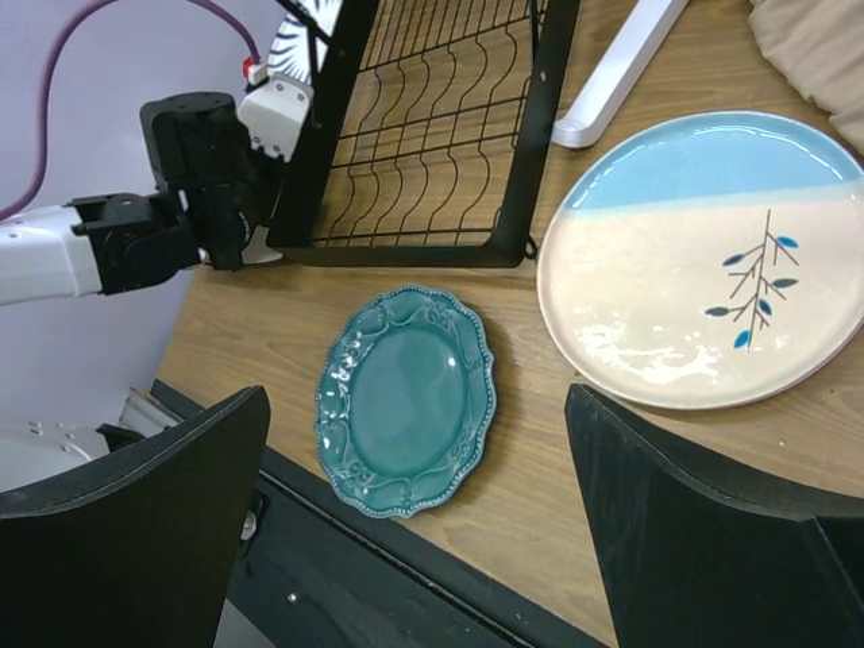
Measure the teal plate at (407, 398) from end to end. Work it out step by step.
Actual size: about 20.0 cm
Opposite edges: (405, 286), (405, 516)
Size in the image = 516 - 286 = 230 px
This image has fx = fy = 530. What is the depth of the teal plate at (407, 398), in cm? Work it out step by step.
Depth = focal length * actual size / size in the image = 530 * 20.0 / 230 = 46.1 cm
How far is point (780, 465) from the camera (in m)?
0.307
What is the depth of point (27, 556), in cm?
6.2
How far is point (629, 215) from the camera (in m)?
0.387
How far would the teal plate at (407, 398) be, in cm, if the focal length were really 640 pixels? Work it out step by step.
Depth = focal length * actual size / size in the image = 640 * 20.0 / 230 = 55.7 cm
